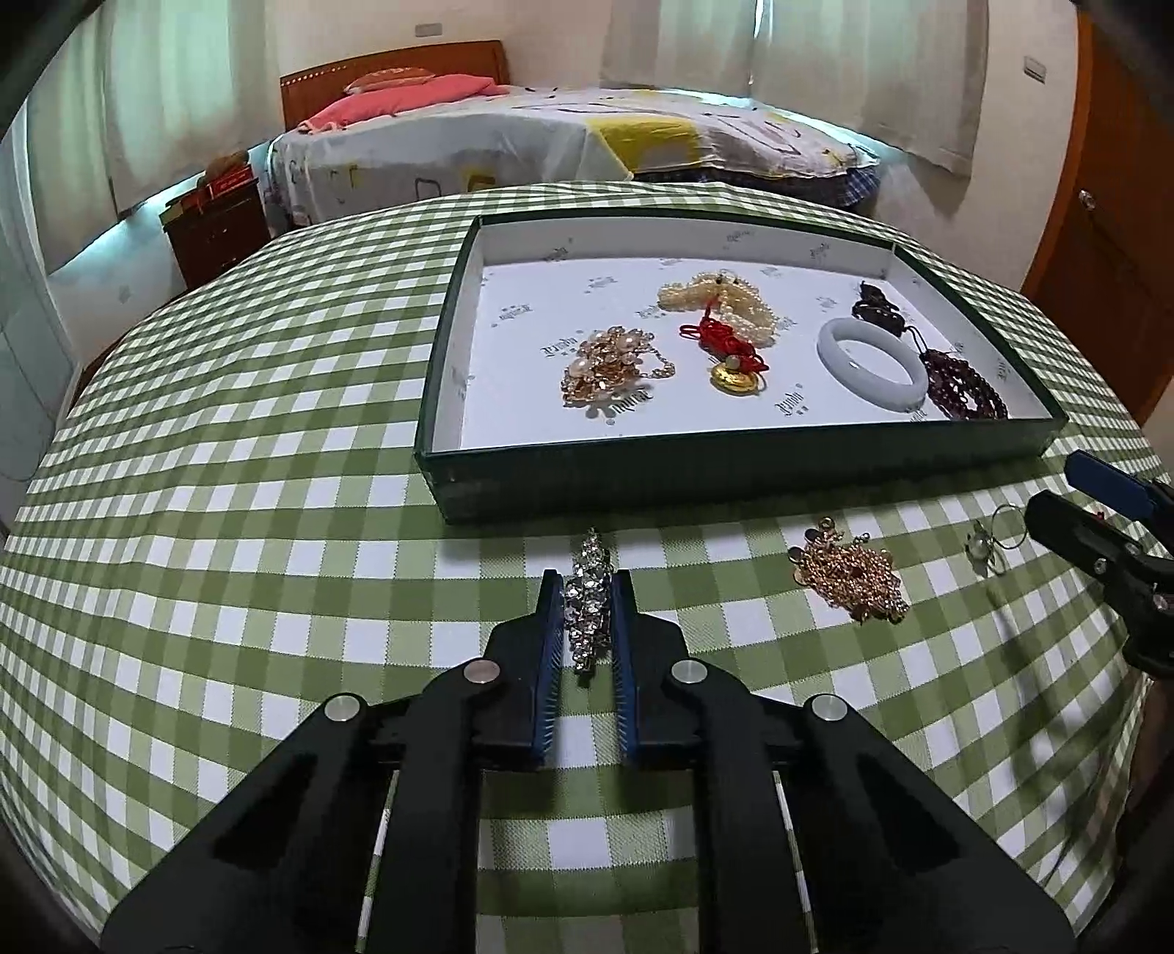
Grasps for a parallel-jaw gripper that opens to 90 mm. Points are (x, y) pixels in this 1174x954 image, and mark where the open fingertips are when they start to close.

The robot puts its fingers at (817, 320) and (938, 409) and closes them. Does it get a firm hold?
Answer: Yes

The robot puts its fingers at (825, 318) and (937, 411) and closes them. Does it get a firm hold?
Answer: Yes

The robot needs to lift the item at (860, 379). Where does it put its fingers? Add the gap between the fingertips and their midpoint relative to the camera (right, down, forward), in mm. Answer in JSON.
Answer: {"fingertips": [[803, 326], [940, 407]], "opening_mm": 90, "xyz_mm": [154, -59, 204]}

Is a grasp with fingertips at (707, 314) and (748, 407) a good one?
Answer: Yes

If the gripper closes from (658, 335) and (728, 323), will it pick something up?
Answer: Yes

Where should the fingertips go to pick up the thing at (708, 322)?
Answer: [[663, 361], [771, 349]]

